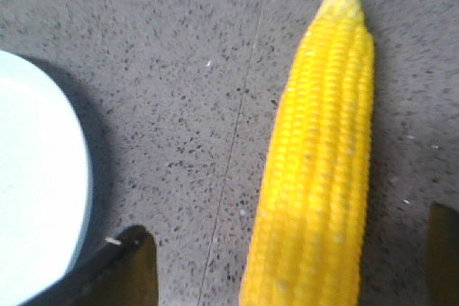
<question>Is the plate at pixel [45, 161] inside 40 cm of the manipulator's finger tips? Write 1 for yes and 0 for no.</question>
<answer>1</answer>
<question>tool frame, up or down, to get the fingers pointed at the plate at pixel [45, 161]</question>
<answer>down</answer>
